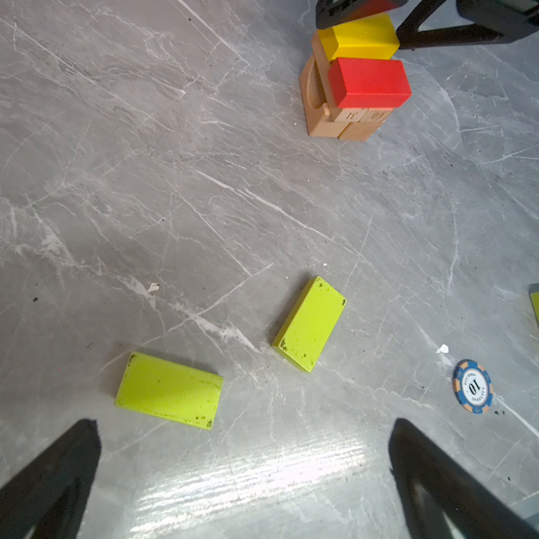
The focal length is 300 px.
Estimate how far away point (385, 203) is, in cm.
28.1
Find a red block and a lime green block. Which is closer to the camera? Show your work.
Red block: pixel (369, 81), depth ≈ 22.5 cm
Lime green block: pixel (169, 390), depth ≈ 18.6 cm
Comparison: 18.6 < 22.5
Closer to the camera: lime green block
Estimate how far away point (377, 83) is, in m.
0.226
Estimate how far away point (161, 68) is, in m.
0.250
